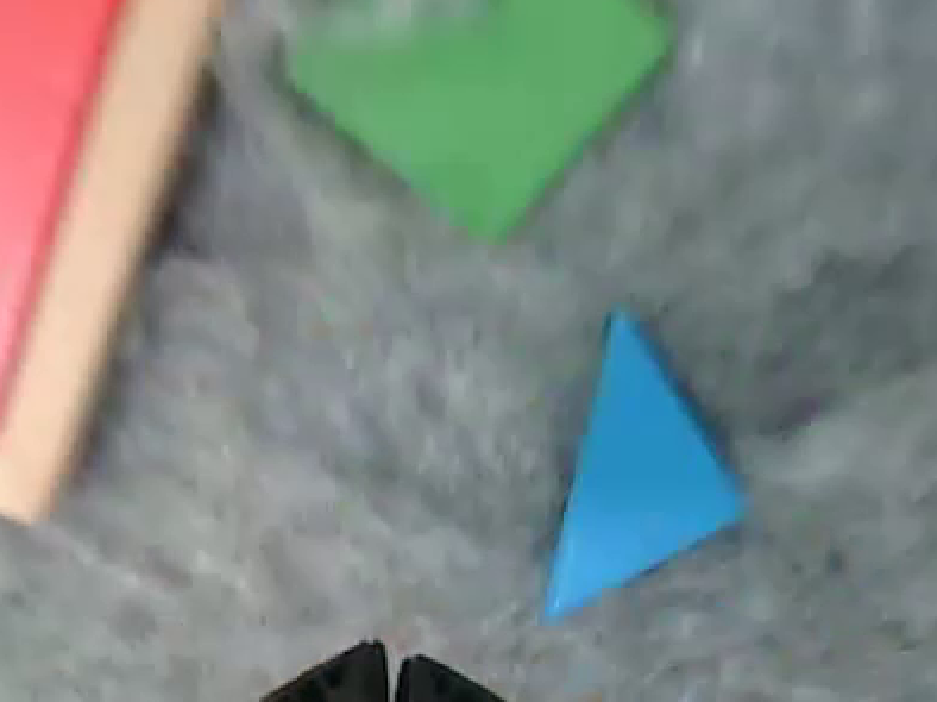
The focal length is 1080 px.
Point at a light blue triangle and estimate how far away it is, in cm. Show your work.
Pixel: (640, 477)
Opposite edges: (576, 463), (743, 502)
Apparent size = sqrt((743 - 576)^2 + (502 - 463)^2) = 171 px
Actual size ≈ 2.4 cm
Depth = focal length * actual size / apparent size = 1080 * 2.4 / 171 = 15.2 cm
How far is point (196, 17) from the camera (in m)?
0.128
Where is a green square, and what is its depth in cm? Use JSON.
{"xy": [483, 65], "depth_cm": 13.4}
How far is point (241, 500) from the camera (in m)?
0.164
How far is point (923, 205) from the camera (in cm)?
14.3
